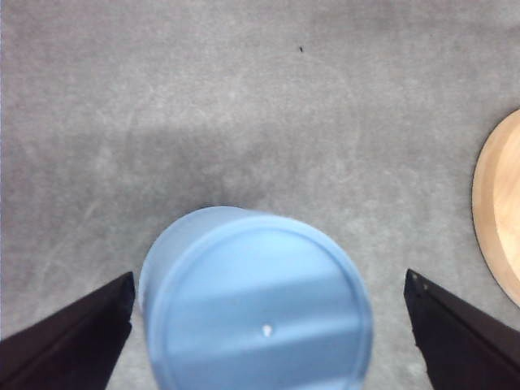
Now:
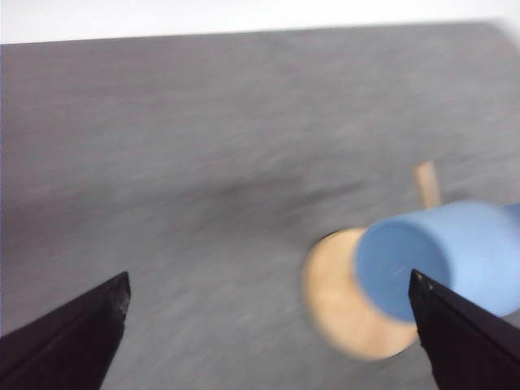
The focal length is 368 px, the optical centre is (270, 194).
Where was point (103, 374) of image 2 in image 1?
on the gripper
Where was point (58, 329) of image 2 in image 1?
on the gripper
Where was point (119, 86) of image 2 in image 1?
out of view
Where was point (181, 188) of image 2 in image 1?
out of view
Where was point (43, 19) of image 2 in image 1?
out of view
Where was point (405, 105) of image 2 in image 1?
out of view
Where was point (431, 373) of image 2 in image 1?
on the gripper
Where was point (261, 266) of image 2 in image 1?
[404, 138]
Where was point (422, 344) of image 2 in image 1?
on the gripper
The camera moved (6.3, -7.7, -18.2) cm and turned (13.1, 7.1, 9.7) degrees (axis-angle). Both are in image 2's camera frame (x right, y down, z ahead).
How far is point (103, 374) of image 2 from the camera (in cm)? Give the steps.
In image 1: it moves with the camera, so can't triangulate
Depth ≈ 10.1 cm
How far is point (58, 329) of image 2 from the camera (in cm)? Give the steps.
In image 1: it moves with the camera, so can't triangulate
Depth ≈ 8.6 cm
